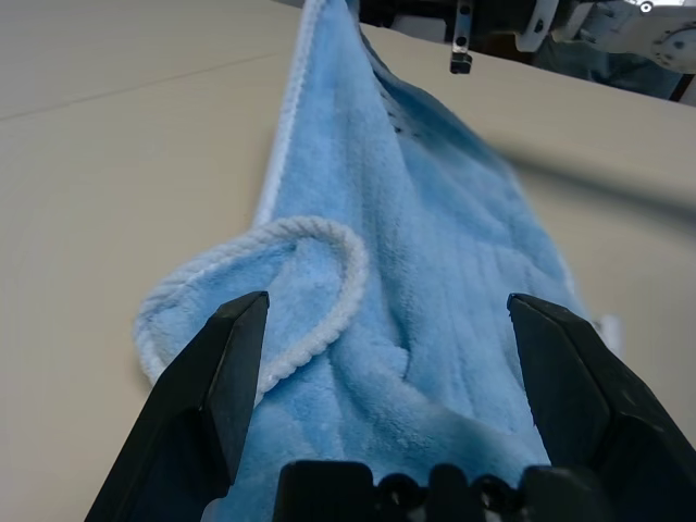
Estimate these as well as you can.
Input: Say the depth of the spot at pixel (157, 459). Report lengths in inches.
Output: Approximately 2.5 in.
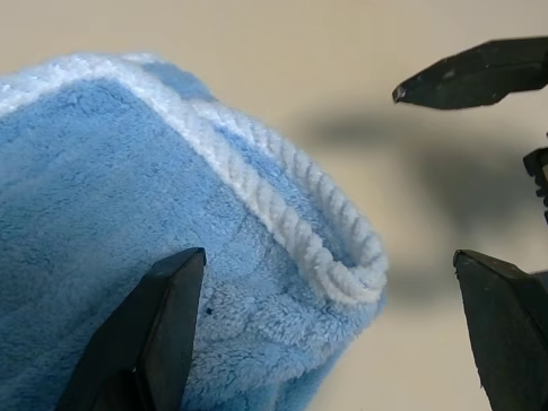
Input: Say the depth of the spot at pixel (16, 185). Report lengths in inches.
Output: Approximately 4.8 in.
